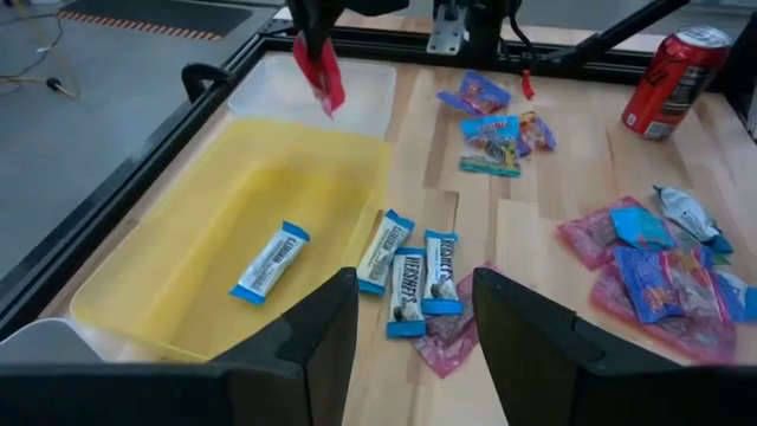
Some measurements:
Please say if the pink wrapper located at (445, 347) is on the left or right of the tool. Return JSON.
Answer: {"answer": "right"}
How far sideways must you move the gripper to be aligned with the red-pink candy pack located at (700, 336) (cm)? Return JSON. Use signs: + is right.
Answer: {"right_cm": 25.6}
Work out whether, in its camera frame, the gripper shifts up or down to point straight at the red-pink candy pack located at (700, 336). Return JSON.
Answer: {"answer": "down"}
Teleop check — nudging the hand 8cm forward, would it still be short of the red-pink candy pack located at (700, 336)? Return JSON.
Answer: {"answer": true}
If we only count the gripper's forward direction, how far is the pink wrapper located at (445, 347) from the fingertips (cm)? Return JSON.
Answer: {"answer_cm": 16.5}
